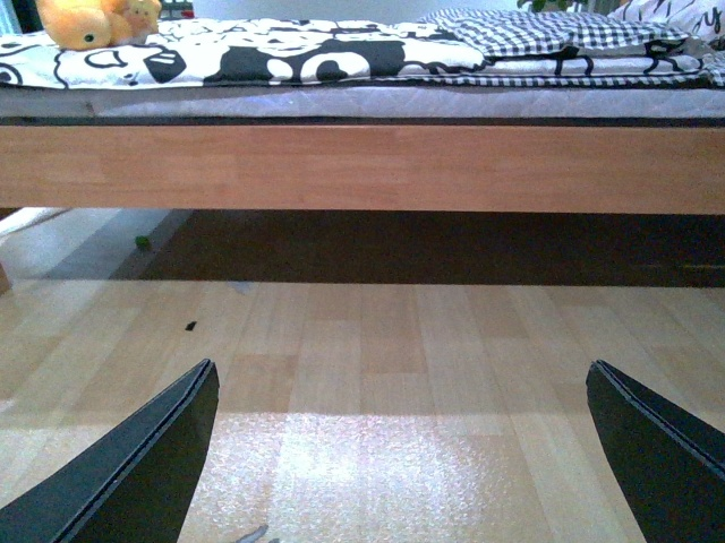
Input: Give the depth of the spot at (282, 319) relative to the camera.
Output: Around 39.1 in
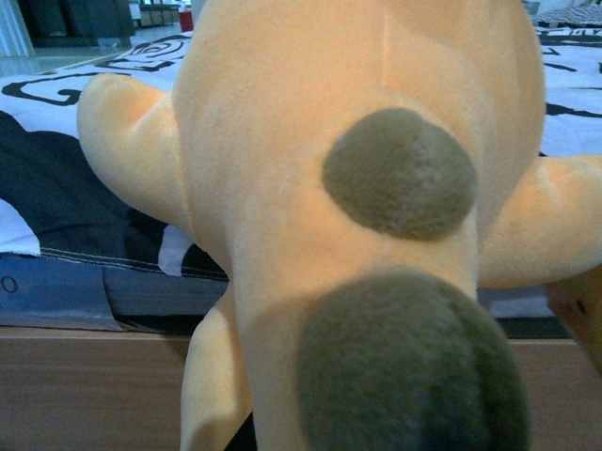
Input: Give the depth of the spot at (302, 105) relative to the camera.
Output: Around 2.9 in
